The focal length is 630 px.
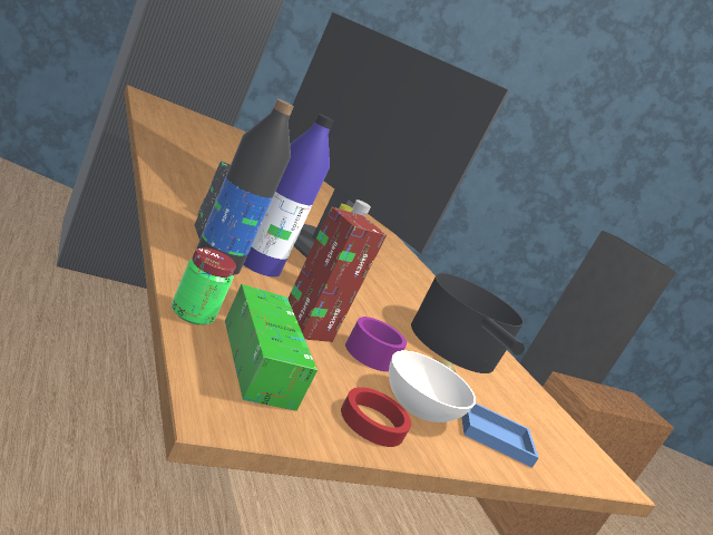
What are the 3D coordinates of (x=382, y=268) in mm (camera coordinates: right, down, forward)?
(66, 1, 1585)

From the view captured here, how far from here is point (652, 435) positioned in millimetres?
2471

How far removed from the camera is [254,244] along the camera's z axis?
45.93 inches

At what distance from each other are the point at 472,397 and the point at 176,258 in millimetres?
545

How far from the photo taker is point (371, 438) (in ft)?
2.71

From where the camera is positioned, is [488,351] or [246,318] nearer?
[246,318]

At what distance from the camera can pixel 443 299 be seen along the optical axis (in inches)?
47.73

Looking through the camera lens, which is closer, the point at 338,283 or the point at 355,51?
the point at 338,283

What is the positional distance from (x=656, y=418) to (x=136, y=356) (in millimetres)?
2074

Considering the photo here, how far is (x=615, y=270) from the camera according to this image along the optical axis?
275.8 cm

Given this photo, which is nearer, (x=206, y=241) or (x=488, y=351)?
(x=206, y=241)

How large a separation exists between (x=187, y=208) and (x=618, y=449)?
1.96 metres

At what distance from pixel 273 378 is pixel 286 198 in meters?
0.44

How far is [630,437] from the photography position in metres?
2.43

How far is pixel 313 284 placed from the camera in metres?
1.00

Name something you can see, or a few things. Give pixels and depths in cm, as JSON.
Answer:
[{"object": "box", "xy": [333, 273], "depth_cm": 97.3}, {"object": "pot", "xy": [465, 326], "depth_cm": 118.9}, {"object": "jar", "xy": [203, 287], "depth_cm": 87.0}, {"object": "bowl", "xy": [430, 383], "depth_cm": 102.5}]

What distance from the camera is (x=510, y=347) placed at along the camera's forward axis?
1020 mm

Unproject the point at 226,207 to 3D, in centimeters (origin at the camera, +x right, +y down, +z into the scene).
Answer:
(-22.1, -10.1, 106.4)
